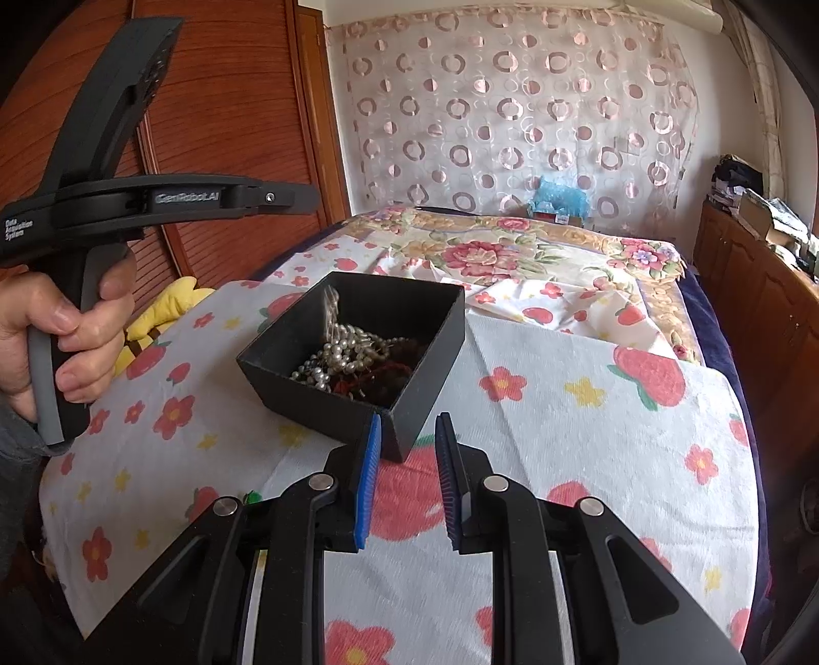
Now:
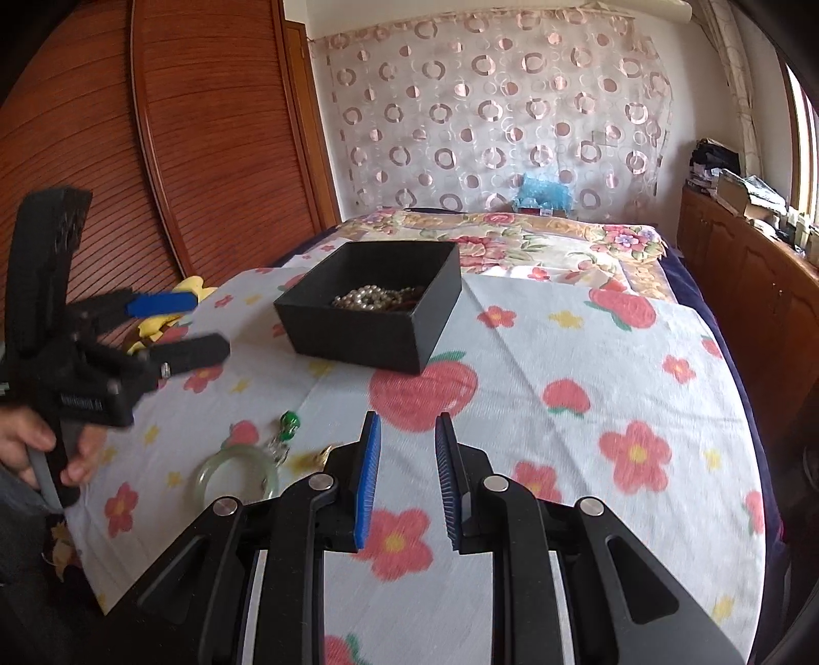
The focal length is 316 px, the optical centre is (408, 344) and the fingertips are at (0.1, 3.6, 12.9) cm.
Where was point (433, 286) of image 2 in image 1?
[427, 357]
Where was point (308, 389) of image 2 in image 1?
[276, 462]
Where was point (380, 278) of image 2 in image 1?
[367, 319]
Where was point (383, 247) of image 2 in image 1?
[375, 283]
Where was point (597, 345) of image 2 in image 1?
[616, 431]
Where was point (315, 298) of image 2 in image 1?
[289, 345]
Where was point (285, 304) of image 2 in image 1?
[250, 363]
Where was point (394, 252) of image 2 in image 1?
[388, 290]
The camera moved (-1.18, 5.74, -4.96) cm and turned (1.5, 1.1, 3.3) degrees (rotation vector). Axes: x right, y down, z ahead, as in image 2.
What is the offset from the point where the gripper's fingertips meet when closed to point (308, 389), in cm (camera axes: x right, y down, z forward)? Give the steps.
Same point in image 1: (276, 462)
Lens distortion: too large to triangulate
Estimated depth ~ 24.4 cm
Right of the camera ~ -8.0 cm
Down from the camera ~ 3.6 cm
From the fingertips = (right, down, depth) - fingertips = (-8.0, 3.6, 24.4) - (0.1, 3.6, 12.9) = (-8.1, 0.0, 11.5) cm
Between the fingers? no
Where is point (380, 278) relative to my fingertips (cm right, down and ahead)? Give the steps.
Same point in image 1: (367, 319)
Lens distortion: small
With the camera's turn undone = (367, 319) rotated by (-1.5, -1.1, -3.3) degrees = (360, 330)
Shift in y = 330 - 278 = 52 px
Pixels from centre = 330 - 344 = -14 px
Depth = (focal length * move down - pixels from centre * move ahead) / shift = (316 * 5.74 - (-14) * (-4.96)) / 52 = (1813.84 - 69.44) / 52 = 1744.4 / 52 = 33.5 cm
Right of the camera ~ -3.0 cm
Down from the camera ~ -7.2 cm
From the fingertips = (right, down, depth) - fingertips = (-3.0, -7.2, 33.5) - (0.1, 3.6, 12.9) = (-3.1, -10.8, 20.6) cm
Between the fingers? no
